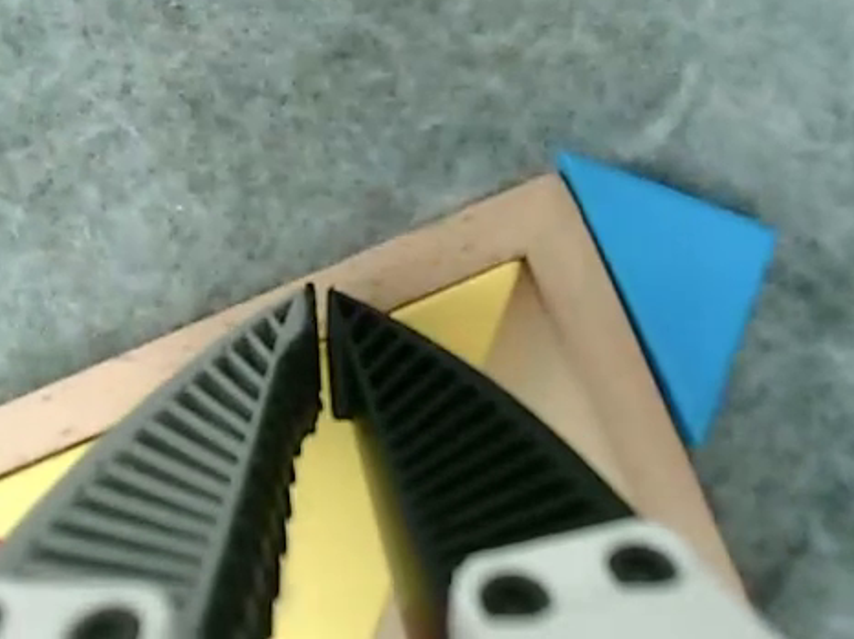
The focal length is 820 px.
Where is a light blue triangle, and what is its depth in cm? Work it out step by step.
Location: (666, 266)
Endpoints: (623, 302), (773, 233)
Span in pixels = sqrt((773 - 623)^2 + (302 - 233)^2) = 165 px
Physical span ≈ 2.2 cm
Distance from the camera = focal length * physical span / span in pixels = 820 * 2.2 / 165 = 10.9 cm
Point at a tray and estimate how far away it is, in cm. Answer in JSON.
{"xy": [427, 244], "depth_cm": 12.0}
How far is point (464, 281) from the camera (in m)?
0.121
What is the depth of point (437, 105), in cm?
12.1
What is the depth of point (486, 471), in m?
0.090
